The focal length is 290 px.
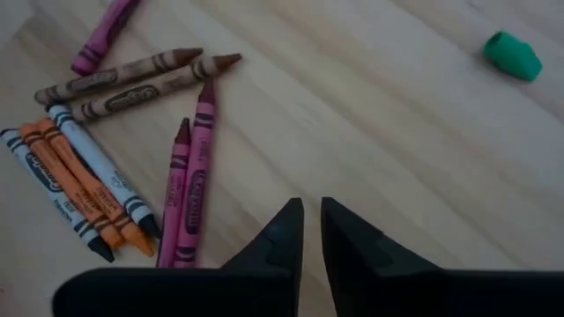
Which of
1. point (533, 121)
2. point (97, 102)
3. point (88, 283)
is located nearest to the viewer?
point (88, 283)

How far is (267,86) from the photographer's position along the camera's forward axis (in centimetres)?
13.9

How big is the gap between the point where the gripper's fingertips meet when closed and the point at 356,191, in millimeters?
27

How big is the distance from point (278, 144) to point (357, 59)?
0.055 metres

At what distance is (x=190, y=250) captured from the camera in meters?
0.128

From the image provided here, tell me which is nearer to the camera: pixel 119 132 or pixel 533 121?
pixel 533 121

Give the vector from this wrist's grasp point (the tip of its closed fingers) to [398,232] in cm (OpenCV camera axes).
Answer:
(3.7, 1.2, 1.2)

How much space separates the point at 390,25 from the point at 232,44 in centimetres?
7.7

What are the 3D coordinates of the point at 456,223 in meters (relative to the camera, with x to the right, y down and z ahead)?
(0.071, 0.026, 0.118)

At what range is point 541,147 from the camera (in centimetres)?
11.7

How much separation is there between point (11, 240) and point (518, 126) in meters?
0.250

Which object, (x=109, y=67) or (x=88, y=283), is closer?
(x=88, y=283)

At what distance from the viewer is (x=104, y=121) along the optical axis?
15.0 centimetres

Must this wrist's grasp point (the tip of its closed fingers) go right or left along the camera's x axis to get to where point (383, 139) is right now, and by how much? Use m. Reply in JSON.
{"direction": "right", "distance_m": 0.033}

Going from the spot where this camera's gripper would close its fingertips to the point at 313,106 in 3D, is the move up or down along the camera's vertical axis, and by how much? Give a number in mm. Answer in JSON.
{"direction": "up", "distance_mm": 43}

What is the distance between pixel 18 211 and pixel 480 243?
0.225 metres

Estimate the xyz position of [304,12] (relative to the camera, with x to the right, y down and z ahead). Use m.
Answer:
(0.009, -0.073, 0.141)

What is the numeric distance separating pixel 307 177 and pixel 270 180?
0.056 feet

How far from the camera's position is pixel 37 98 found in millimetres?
149

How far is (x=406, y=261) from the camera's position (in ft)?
0.199

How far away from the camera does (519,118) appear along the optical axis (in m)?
0.120

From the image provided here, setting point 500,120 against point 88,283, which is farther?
point 500,120

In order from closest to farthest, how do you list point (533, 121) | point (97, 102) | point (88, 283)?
point (88, 283)
point (533, 121)
point (97, 102)

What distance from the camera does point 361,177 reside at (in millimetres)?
126

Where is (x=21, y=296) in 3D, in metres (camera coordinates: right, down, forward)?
(-0.134, 0.069, 0.144)

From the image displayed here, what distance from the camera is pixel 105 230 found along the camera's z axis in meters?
0.133

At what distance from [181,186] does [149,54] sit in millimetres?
76
